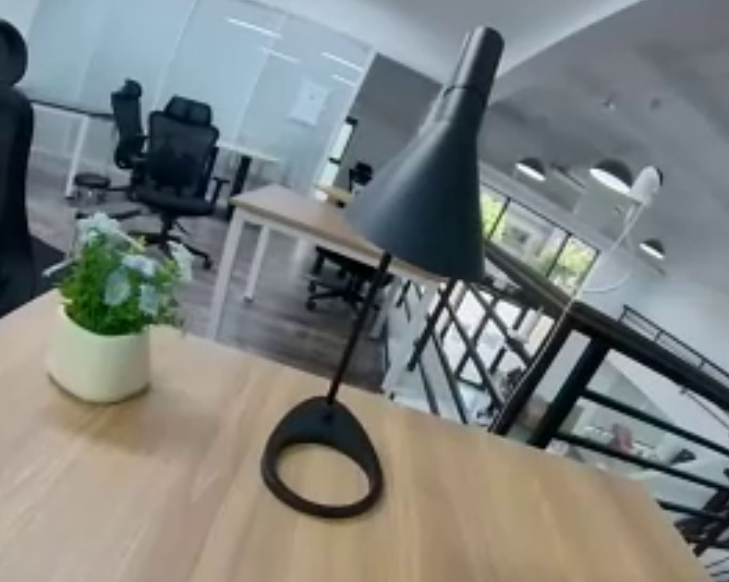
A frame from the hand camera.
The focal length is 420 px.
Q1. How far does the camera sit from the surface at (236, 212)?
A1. That's 74.9 inches.

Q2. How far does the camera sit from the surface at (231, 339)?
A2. That's 92.4 inches.

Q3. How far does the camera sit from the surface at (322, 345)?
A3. That's 104.8 inches.

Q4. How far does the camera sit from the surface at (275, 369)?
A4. That's 26.0 inches.

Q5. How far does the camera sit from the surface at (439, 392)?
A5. That's 76.3 inches.

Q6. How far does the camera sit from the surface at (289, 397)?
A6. That's 23.7 inches.

